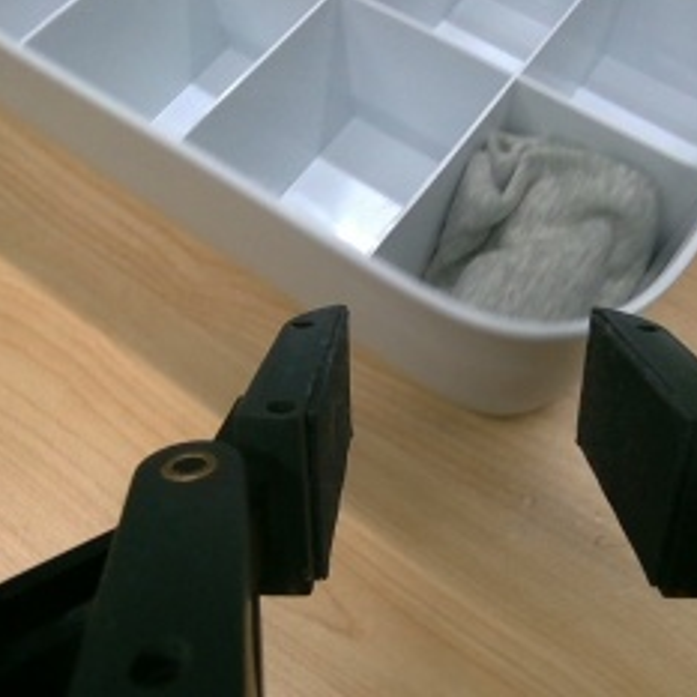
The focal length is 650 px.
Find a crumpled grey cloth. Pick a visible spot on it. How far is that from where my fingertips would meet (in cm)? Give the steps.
Where the fingertips would meet: at (466, 375), depth ≈ 11.2 cm
Crumpled grey cloth: at (551, 225), depth ≈ 18.0 cm
Ahead = object depth − fingertip depth = 18.0 − 11.2 = 6.8 cm
Right of the fingertips ≈ 2.9 cm
Down from the fingertips ≈ -3.7 cm
Total distance = √(ahead² + right² + down²) = √(6.8² + 2.9² + (-3.7)²) = 8.3 cm
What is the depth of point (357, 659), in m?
0.172
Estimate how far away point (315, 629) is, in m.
0.175
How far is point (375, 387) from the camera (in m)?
0.201
